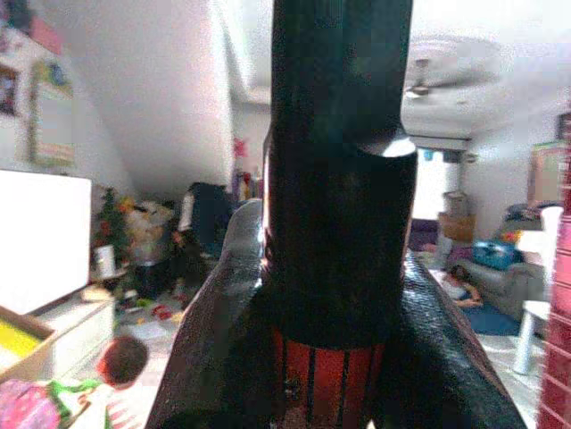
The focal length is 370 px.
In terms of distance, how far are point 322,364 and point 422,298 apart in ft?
0.066

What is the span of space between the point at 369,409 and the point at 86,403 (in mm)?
1160

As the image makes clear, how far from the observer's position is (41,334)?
99.3 centimetres

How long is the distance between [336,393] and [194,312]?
28 mm

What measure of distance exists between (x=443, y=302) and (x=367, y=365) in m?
0.017

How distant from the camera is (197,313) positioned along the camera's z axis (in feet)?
0.199

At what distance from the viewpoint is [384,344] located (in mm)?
59

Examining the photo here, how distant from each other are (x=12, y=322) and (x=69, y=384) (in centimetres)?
23.5

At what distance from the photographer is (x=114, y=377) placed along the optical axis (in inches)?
48.64

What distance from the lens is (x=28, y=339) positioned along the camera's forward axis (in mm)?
974

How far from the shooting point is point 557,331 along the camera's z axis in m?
0.558

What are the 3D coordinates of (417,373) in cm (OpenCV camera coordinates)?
(1.9, 2.4, 5.4)

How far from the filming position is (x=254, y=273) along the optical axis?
65mm

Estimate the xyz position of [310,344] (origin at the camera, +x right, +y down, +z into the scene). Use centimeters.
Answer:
(0.3, 2.1, 5.8)

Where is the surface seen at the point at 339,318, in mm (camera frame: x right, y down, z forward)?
(8, 16, 56)

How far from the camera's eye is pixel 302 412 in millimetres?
63

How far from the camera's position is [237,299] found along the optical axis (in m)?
0.060

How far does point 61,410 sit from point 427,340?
1.117 metres
